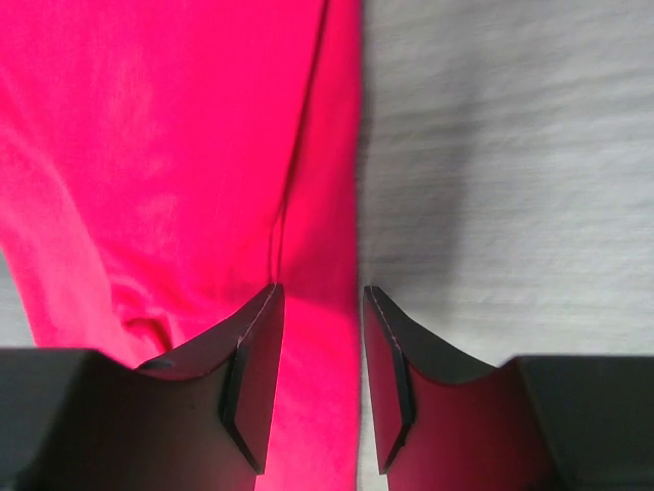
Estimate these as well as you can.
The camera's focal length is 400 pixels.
Comparing how far the spot at (252, 231) and the spot at (363, 52) are from the camera, the nearer is the spot at (363, 52).
Comparing how far the spot at (311, 369) and the spot at (398, 373) are from the camera, the nearer is the spot at (398, 373).
Comparing how far the spot at (160, 69) and the spot at (66, 209) are from the camera, the nearer is the spot at (160, 69).
